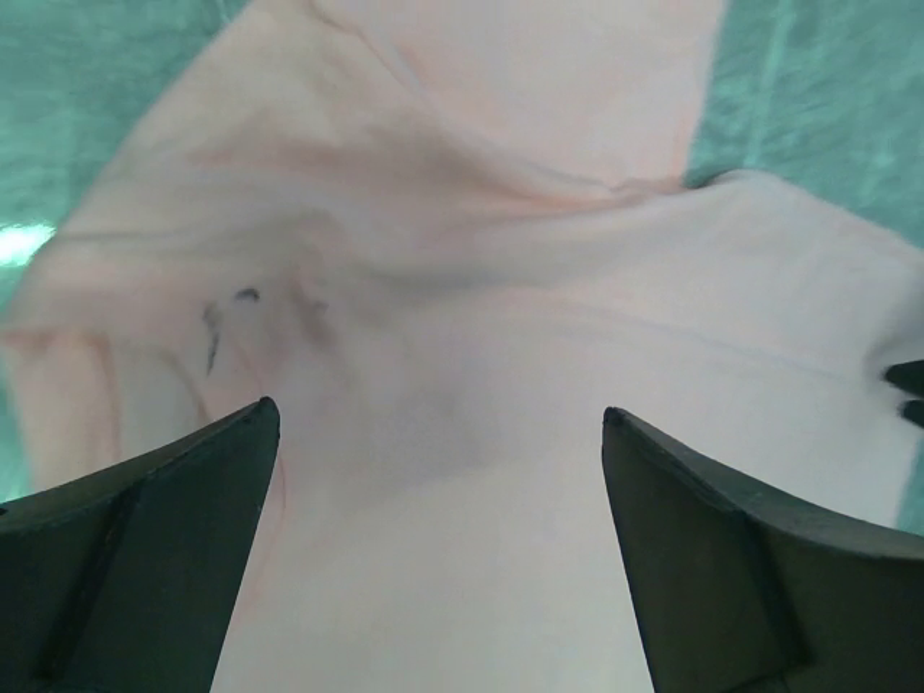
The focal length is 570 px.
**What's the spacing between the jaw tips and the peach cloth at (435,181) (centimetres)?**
12.3 cm

